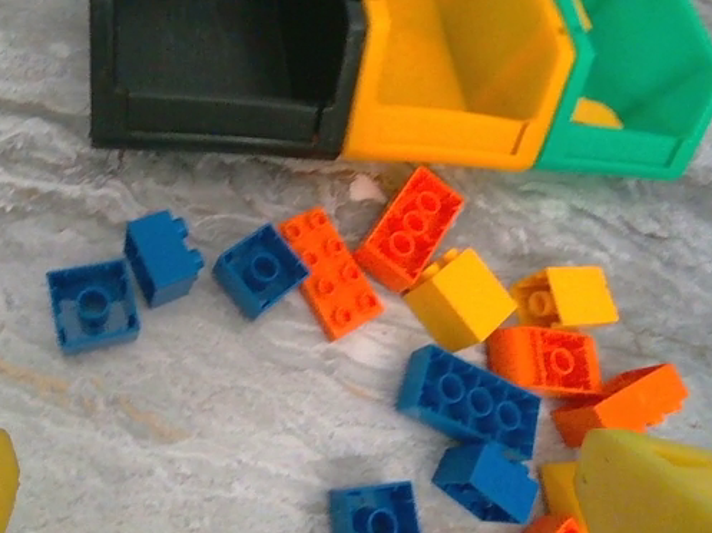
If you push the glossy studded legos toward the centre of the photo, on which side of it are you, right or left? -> right
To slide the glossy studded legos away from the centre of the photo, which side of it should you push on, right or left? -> left
